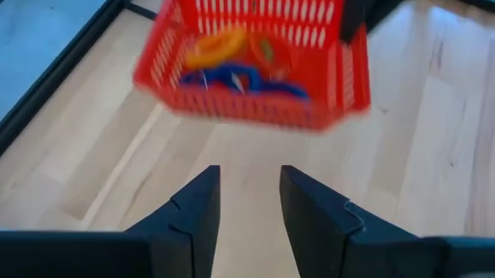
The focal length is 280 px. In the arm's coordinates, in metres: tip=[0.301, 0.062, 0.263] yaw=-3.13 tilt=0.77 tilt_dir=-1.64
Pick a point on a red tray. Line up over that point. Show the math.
Red tray: at (294, 12)
Spot straight below the gripper: (217, 230)
Offset right in the image: about 0.056 m
Offset up in the image: about 0.160 m
Image right, in the arm's axes = (cos(yaw), sin(yaw)) = (cos(-3.13), sin(-3.13)) = (-1.000, -0.012)
Image up, in the arm's axes = (-sin(yaw), cos(yaw)) = (0.012, -1.000)
Move = offset right * image right + offset up * image up = 0.056 * (-1.000, -0.012) + 0.160 * (0.012, -1.000) = (-0.054, -0.161) m
Goal = tip + move = (0.301, 0.062) + (-0.054, -0.161) = (0.247, -0.099) m
Length of the move = sqrt((-0.054)^2 + (-0.161)^2) = 0.170 m
Lined up before the move (within 0.02 m)? 0.170 >= 0.02, so no
